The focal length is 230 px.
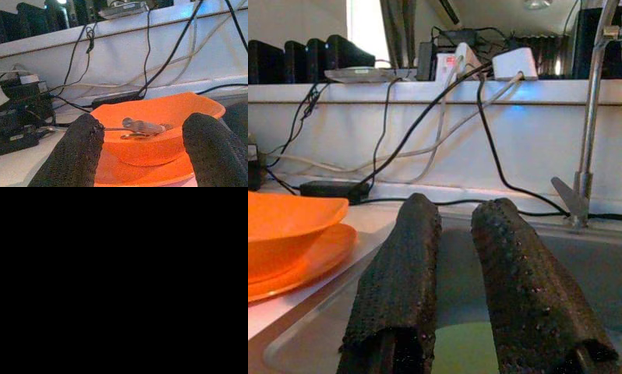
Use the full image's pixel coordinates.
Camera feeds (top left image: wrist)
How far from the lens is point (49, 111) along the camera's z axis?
0.642 meters

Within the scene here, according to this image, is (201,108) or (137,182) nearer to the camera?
(137,182)

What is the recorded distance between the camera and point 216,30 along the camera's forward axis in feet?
1.897

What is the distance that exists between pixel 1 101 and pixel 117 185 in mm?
471

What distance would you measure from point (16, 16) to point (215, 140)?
0.840m

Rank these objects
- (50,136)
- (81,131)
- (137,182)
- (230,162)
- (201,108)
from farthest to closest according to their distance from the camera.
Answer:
(50,136) > (201,108) > (137,182) > (81,131) > (230,162)

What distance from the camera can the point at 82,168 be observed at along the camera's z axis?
0.070 meters

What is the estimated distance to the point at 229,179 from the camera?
64mm

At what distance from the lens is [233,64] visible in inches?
23.30

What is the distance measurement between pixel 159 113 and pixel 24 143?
0.268 m

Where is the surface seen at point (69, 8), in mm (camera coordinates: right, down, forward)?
(-163, -251, 706)

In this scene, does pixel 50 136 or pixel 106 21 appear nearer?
pixel 50 136

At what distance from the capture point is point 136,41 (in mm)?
629

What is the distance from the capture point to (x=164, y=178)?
0.233 m

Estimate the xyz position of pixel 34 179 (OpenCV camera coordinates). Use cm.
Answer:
(-2.6, 2.5, 6.5)

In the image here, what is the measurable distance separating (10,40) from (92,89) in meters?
0.331

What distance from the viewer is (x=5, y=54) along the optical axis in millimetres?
712
